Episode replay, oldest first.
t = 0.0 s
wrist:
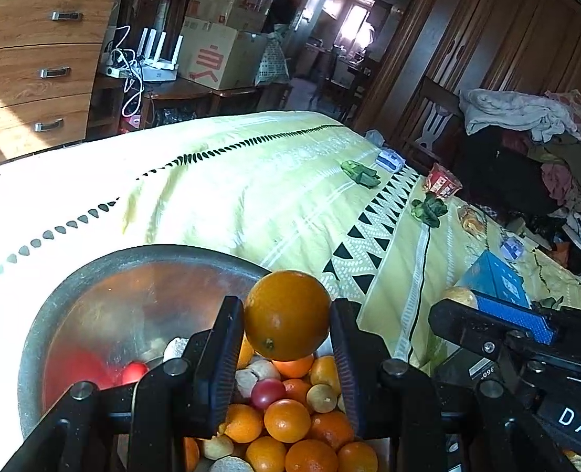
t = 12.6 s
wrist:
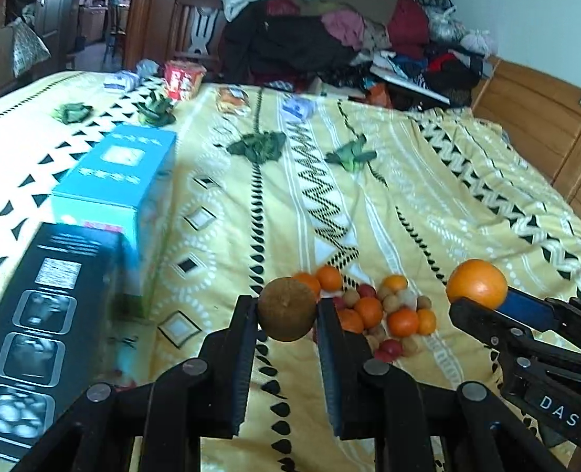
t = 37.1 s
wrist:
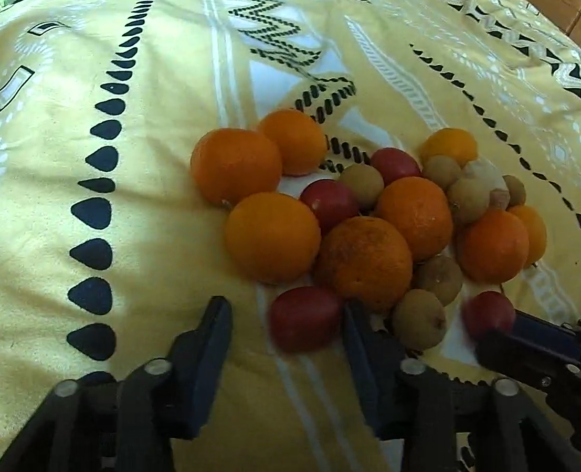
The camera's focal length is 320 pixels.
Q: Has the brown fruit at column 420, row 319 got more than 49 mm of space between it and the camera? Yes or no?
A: Yes.
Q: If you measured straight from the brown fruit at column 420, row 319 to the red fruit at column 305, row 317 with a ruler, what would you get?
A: ~47 mm.
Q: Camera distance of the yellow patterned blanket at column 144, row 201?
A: ~131 mm.
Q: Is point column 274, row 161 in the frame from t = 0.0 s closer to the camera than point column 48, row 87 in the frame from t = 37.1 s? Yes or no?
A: No.
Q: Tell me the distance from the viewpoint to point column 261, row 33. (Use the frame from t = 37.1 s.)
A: ~259 mm.
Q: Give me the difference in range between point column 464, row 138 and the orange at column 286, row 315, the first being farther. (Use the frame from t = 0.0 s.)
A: ~1397 mm.
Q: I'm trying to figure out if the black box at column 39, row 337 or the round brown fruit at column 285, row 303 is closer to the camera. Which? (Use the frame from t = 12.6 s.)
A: The round brown fruit.
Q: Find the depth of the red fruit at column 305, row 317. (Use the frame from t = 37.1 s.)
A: ~111 mm.
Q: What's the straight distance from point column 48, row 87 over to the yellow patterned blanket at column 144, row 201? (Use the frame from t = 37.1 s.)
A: ~117 mm.
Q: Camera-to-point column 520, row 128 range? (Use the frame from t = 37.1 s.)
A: ~261 mm.
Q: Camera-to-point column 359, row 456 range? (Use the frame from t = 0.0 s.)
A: ~200 mm.
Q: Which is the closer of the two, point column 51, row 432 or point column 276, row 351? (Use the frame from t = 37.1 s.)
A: Point column 51, row 432.
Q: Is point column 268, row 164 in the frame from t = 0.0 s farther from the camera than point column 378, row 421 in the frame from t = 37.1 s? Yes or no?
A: Yes.
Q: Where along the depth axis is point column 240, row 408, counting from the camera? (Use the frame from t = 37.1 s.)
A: ~96 mm.
